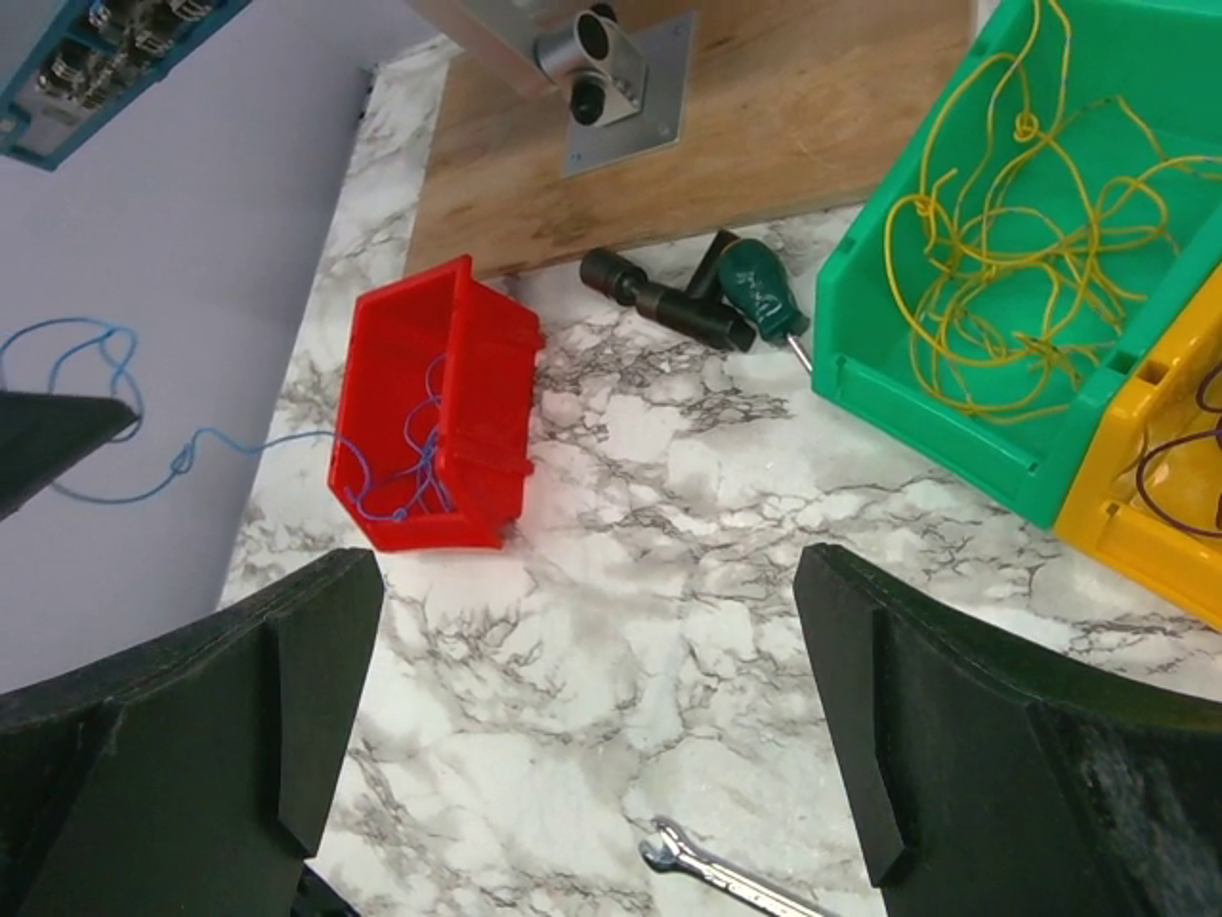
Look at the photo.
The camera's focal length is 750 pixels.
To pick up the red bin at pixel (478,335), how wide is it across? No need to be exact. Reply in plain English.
The width of the red bin at pixel (478,335) is 13 cm.
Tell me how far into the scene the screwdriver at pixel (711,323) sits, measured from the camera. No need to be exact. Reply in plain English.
In camera coordinates, the screwdriver at pixel (711,323) has a depth of 41 cm.
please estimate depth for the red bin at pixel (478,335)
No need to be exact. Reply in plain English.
From where the picture was taken, the red bin at pixel (478,335) is about 47 cm away.
